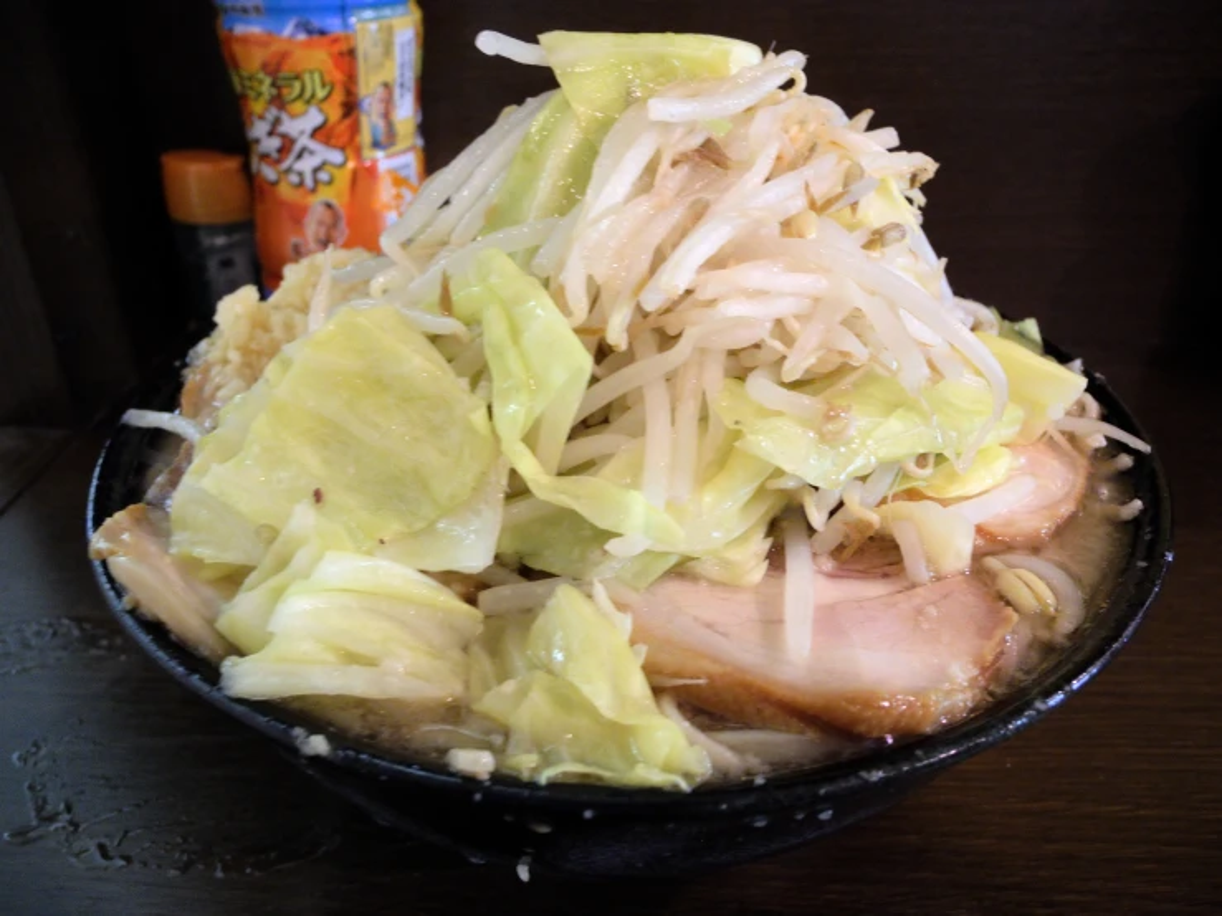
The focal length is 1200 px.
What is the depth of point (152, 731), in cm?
30.1
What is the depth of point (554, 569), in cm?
22.5
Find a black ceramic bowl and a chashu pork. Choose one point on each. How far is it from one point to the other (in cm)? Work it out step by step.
Black ceramic bowl: pixel (642, 814), depth: about 19.0 cm
Chashu pork: pixel (849, 653), depth: about 21.5 cm
Offset in the image plane: about 4.3 cm
Depth offset = 21.5 - 19.0 = 2.5 cm
Total distance = sqrt(offset in the image plane^2 + depth offset^2) = sqrt(4.3^2 + 2.5^2) = 5.0 cm
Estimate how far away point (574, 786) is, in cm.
19.0
